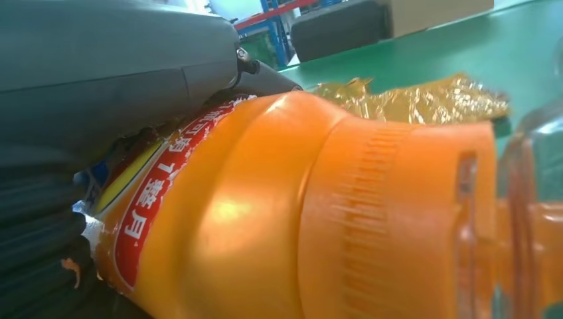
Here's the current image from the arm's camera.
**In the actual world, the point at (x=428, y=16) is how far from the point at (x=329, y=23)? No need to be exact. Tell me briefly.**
That's roughly 9 in.

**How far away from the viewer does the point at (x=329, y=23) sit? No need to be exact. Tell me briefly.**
It's roughly 26 in from the lens.

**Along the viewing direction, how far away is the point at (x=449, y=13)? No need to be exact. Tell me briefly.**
Roughly 25 in.

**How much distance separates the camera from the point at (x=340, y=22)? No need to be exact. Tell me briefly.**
Roughly 26 in.

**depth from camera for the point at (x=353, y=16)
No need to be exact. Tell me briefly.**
The depth is 25 in.

